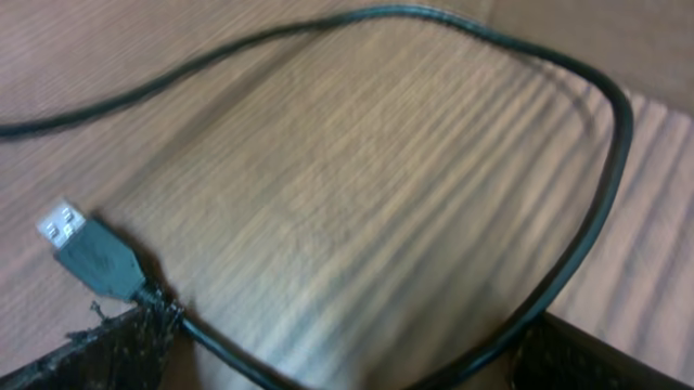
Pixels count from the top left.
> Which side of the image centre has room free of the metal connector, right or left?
Right.
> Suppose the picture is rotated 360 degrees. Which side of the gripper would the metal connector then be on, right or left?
Left.
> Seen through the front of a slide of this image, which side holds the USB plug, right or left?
Left.
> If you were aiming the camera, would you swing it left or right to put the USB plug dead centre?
Left.
